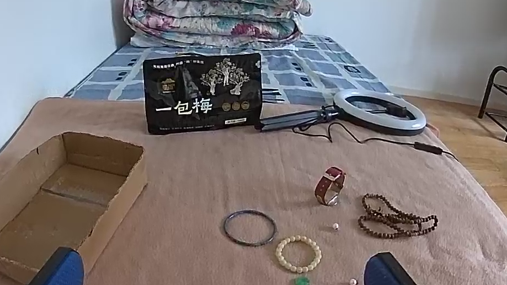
> Width of the black snack bag located at (192, 92) please. In metres, please. Digits only.
0.147
> how long the black snack bag located at (192, 92) in real life
In metres, please. Digits only.
0.236
> I need to know which is nearer the camera, the black snack bag located at (192, 92) or the blanket located at (208, 5).
black snack bag
> Which one's nearer, the cardboard box located at (70, 192) or the clothes rack located at (505, 70)?
cardboard box
